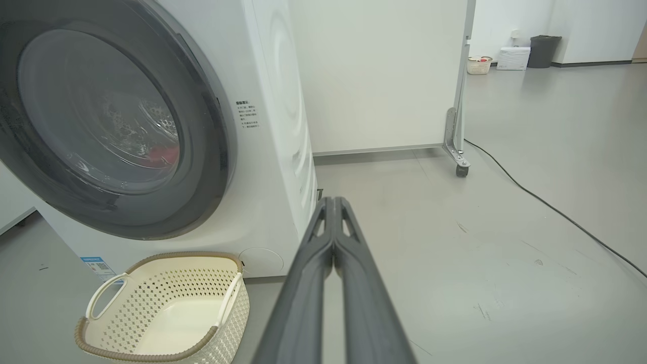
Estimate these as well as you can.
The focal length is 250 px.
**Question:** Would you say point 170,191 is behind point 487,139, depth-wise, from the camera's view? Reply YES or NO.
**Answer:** NO

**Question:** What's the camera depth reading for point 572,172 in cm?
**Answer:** around 94.1 centimetres

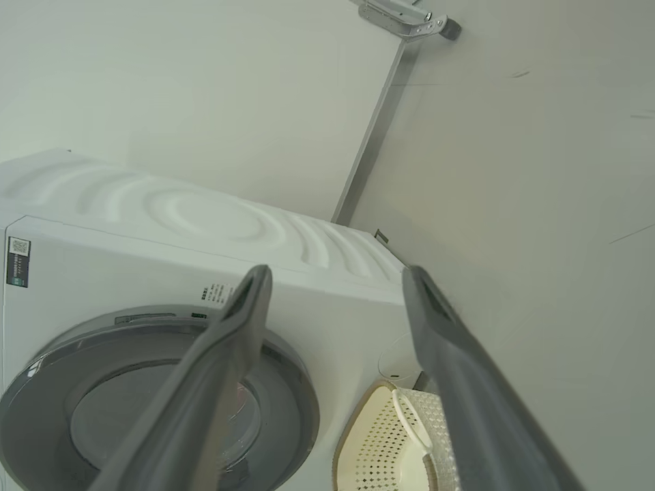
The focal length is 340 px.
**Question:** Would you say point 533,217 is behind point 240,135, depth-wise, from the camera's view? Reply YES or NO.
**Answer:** NO

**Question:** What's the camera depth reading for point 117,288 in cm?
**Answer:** around 45.9 centimetres

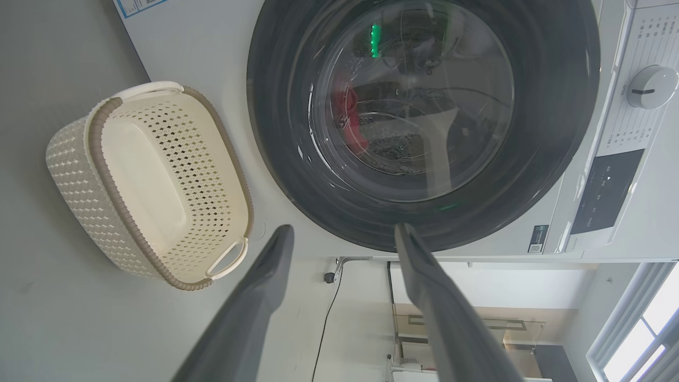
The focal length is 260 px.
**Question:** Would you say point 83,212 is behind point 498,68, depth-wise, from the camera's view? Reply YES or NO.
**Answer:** NO

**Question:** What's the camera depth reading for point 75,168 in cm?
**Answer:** around 24.7 centimetres

